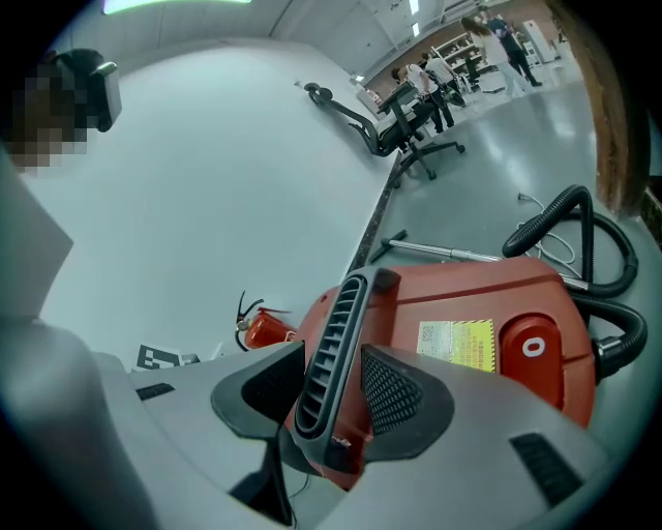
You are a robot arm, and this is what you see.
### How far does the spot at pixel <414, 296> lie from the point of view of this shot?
approximately 11 centimeters

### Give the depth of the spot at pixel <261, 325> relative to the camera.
approximately 45 centimeters

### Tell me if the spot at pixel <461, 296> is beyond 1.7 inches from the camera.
yes

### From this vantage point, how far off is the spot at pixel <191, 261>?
approximately 44 centimeters

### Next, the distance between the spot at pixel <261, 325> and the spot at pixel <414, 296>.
approximately 48 centimeters

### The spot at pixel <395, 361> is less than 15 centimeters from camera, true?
yes

